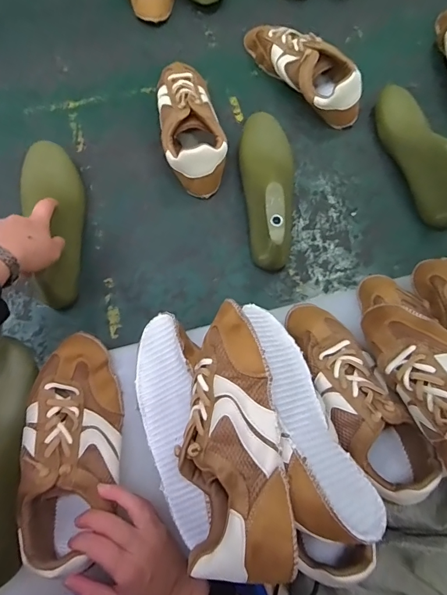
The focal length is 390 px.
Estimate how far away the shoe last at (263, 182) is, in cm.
55.7
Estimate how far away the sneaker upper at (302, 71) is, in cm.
63.0
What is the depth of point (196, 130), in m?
0.556
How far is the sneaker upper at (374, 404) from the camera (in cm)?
43.6
